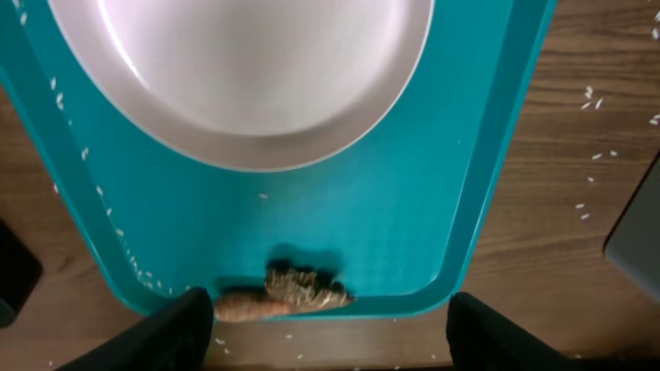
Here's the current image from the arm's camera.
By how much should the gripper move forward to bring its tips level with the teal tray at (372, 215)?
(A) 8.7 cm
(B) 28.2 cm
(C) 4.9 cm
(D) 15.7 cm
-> (D) 15.7 cm
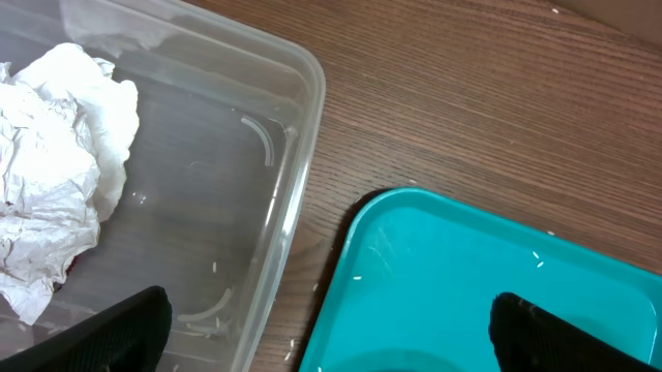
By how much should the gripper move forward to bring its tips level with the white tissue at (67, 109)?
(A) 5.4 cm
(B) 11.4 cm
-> (B) 11.4 cm
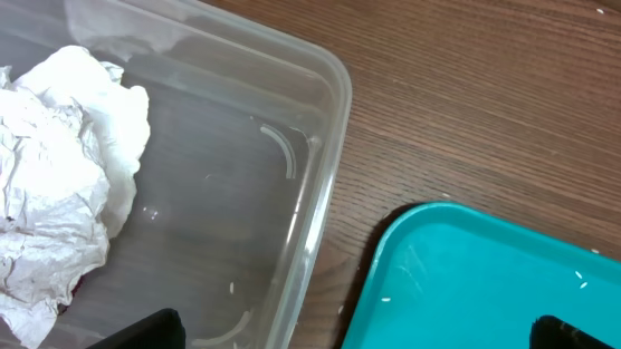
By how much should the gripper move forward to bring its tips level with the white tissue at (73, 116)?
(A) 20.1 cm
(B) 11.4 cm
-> (B) 11.4 cm
